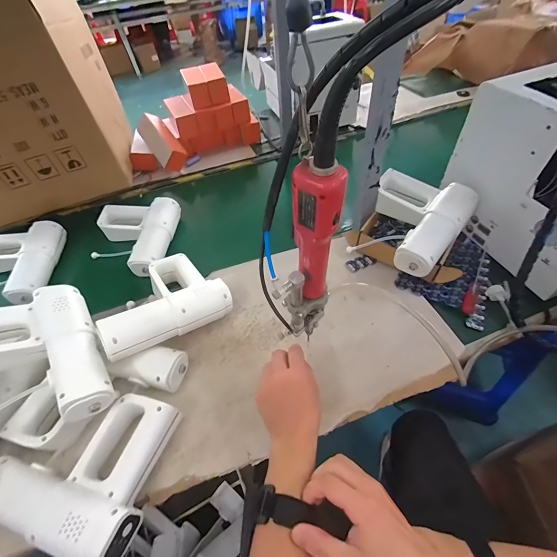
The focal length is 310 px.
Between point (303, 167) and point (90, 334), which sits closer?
point (303, 167)

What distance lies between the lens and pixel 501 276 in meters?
0.581

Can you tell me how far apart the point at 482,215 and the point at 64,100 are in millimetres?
891

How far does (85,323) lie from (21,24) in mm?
574

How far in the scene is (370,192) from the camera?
603mm

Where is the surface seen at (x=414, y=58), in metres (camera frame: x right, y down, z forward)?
(0.495, -0.799, 1.110)

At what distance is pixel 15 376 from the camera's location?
18.58 inches

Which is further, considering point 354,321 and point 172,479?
point 354,321

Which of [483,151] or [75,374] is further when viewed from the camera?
[483,151]

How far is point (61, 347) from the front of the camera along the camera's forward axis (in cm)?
42.1

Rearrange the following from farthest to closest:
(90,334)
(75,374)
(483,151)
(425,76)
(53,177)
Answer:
1. (425,76)
2. (53,177)
3. (483,151)
4. (90,334)
5. (75,374)

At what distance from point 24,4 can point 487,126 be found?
0.848 meters

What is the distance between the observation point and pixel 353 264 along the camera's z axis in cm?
62.0

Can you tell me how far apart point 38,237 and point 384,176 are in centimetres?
78.0

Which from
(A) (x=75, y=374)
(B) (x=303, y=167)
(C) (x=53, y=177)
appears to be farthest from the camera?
(C) (x=53, y=177)

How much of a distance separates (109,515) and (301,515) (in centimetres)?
22.8

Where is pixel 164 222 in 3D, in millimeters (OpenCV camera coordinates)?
(-261, -128, 701)

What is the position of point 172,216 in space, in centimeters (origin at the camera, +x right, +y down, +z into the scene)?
(-25.2, -14.7, 72.9)

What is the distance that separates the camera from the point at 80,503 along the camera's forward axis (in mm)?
363

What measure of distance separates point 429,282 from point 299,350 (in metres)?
0.324

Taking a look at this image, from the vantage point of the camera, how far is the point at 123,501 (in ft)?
1.220

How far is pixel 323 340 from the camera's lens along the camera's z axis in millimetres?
526

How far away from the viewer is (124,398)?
0.439m
